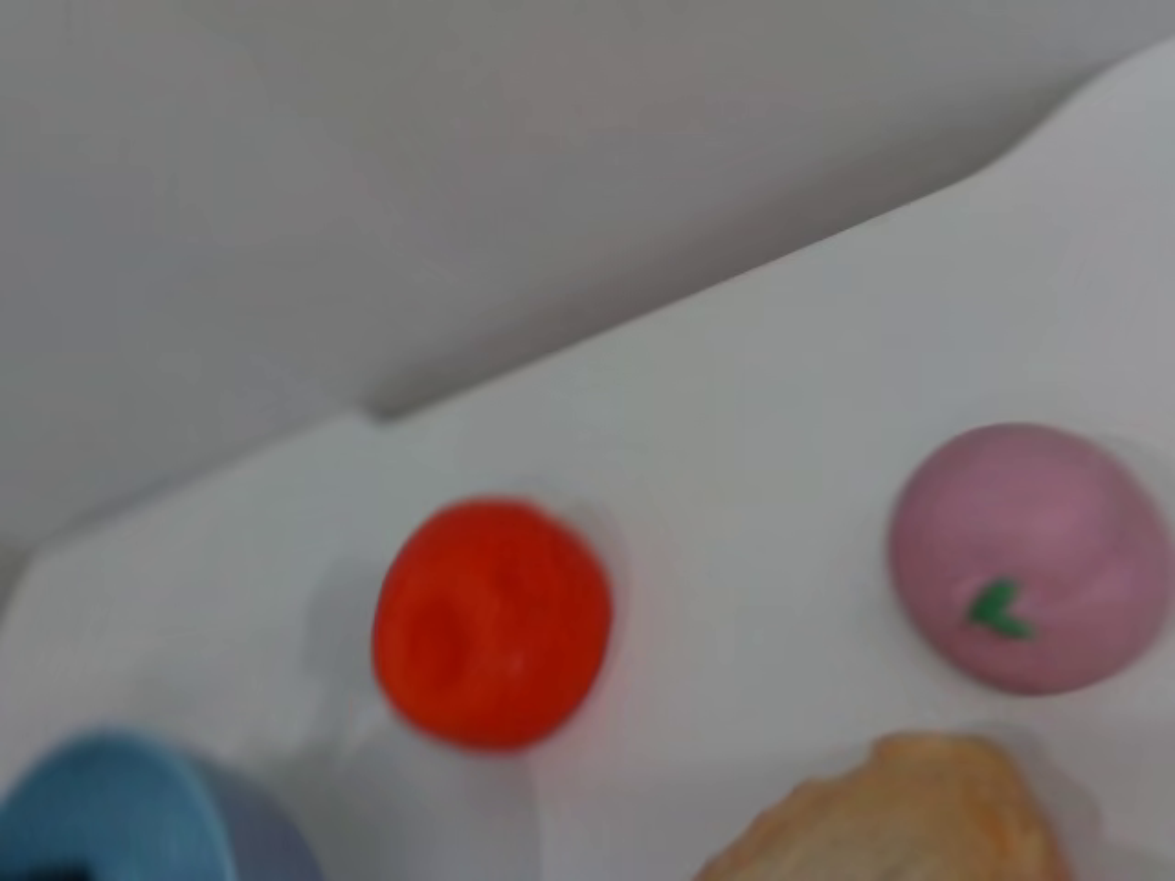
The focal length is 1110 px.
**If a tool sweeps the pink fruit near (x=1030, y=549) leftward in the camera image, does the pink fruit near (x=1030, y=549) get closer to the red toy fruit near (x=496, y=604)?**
yes

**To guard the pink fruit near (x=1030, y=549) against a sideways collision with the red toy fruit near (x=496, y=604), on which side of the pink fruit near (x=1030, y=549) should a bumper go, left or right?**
left

